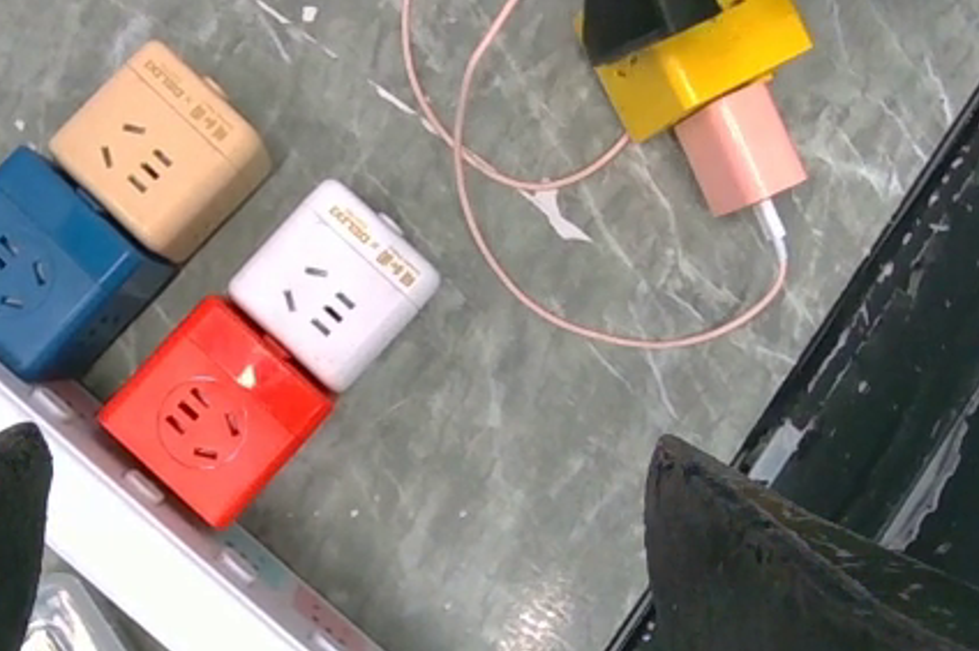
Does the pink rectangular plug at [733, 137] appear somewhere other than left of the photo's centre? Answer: yes
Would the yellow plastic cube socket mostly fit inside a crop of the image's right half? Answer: yes
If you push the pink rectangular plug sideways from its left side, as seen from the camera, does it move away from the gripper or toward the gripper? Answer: away from the gripper
